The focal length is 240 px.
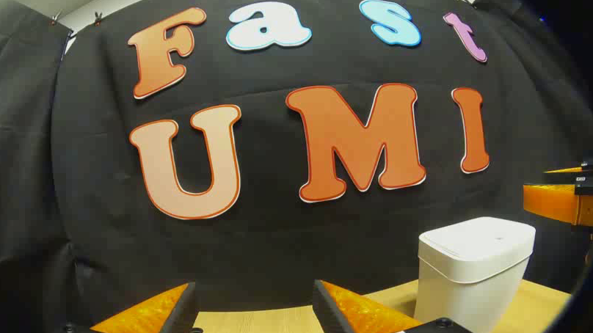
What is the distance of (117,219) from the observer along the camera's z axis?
42.8cm

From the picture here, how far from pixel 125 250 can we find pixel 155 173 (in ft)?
0.78

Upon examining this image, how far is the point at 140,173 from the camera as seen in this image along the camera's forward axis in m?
0.47

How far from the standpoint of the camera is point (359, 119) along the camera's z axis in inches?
20.38

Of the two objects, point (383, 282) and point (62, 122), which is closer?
point (62, 122)

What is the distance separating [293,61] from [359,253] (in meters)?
0.55

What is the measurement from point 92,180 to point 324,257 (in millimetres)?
603

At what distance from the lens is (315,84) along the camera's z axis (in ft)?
1.65

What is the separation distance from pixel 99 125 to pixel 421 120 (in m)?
0.80

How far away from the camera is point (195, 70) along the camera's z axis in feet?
1.56

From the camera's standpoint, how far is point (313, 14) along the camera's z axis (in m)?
0.52

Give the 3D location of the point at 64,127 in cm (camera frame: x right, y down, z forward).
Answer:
(-54.4, -12.7, 34.7)

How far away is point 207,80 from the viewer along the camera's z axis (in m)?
0.48

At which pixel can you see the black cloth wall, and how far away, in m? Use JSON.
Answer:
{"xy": [255, 230], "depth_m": 0.502}

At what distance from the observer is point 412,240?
0.56 meters

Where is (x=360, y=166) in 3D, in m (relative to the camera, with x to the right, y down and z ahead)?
(0.147, -0.001, 0.520)

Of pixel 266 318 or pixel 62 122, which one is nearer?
pixel 62 122

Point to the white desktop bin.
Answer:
(474, 266)
